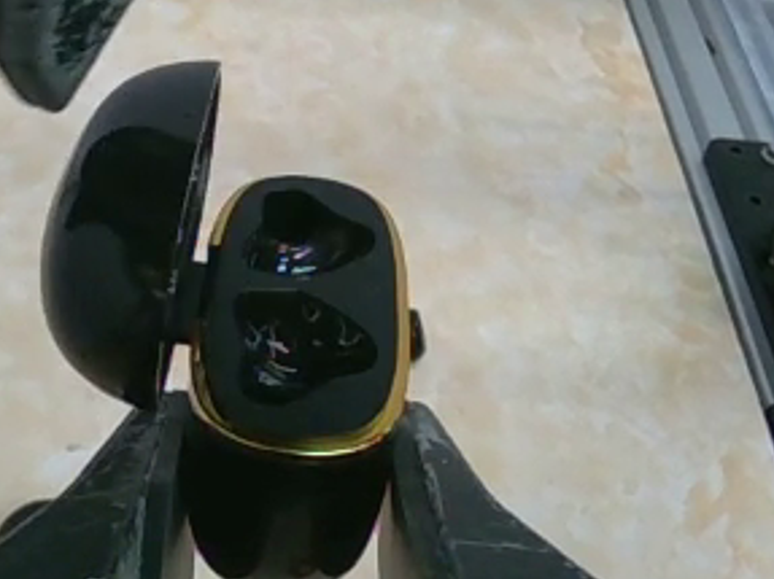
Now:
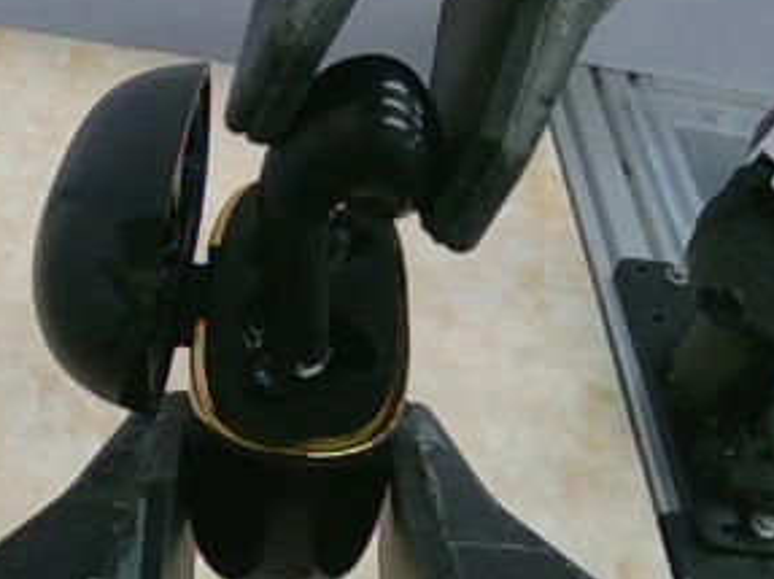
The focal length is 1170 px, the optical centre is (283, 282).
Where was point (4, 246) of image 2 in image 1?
[48, 146]
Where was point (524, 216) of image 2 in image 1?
[603, 99]
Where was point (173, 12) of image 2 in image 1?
out of view
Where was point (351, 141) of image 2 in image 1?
moved
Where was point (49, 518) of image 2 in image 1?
on the gripper
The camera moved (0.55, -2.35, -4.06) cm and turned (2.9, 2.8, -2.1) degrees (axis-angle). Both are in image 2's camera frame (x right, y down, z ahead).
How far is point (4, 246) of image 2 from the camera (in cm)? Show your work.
Match in image 1: (48, 146)
Lens distortion: small
Without the rotation = (48, 146) rotated by (-2.9, -2.8, 2.1) degrees = (-7, 195)
Parallax in y = 195 - 246 = -51 px
Pixels from centre = 195 - 282 = -87 px
Depth = (focal length * move down - pixels from centre * move ahead) / parallax = (1170 * (-2.35) - (-87) * (-4.06)) / (-51) = (-2749.5 - 353.22) / (-51) = -3102.72 / (-51) = 60.8 cm
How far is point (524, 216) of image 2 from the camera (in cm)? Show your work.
Match in image 1: (603, 99)
Lens distortion: small
Without the rotation = (603, 99) rotated by (-2.9, -2.8, 2.1) degrees = (546, 172)
Parallax in y = 172 - 216 = -44 px
Pixels from centre = 172 - 282 = -110 px
Depth = (focal length * move down - pixels from centre * move ahead) / parallax = (1170 * (-2.35) - (-110) * (-4.06)) / (-44) = (-2749.5 - 446.6) / (-44) = -3196.1 / (-44) = 72.6 cm
